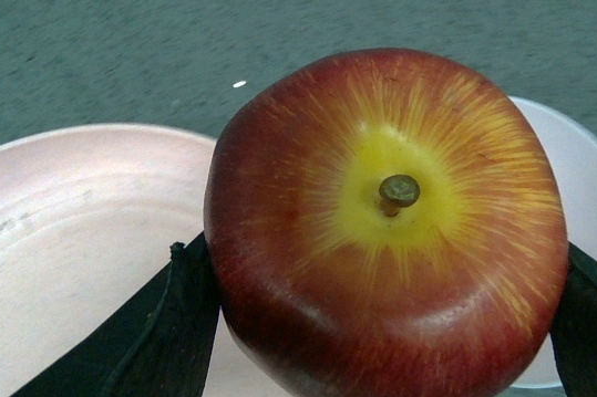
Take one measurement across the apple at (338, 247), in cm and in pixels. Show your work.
Real size ≈ 6.4 cm
Edge pixels: (216, 277), (558, 196)
Size in pixels = √((558 - 216)² + (277 - 196)²) = 351 px
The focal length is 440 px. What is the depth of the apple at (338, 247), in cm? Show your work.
Depth = focal length · real size / size in pixels = 440 · 6.4 / 351 = 8.0 cm
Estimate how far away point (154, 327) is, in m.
0.07
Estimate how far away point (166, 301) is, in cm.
7.4
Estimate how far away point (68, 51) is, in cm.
23.3
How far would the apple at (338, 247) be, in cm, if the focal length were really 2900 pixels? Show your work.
Depth = focal length · real size / size in pixels = 2900 · 6.4 / 351 = 52.9 cm
